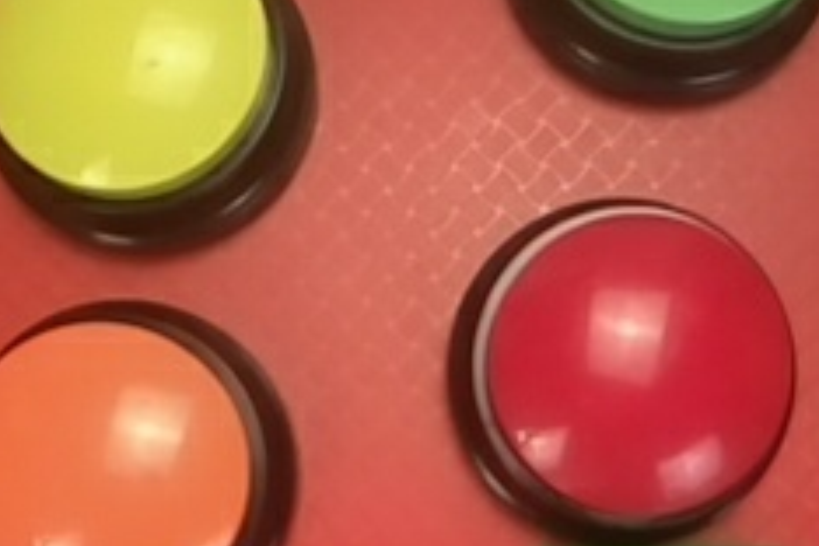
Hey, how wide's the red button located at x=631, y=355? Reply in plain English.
In reality, the red button located at x=631, y=355 is 2.9 inches wide.
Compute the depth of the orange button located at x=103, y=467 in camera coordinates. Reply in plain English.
The estimated depth of the orange button located at x=103, y=467 from the camera is 10.3 inches.
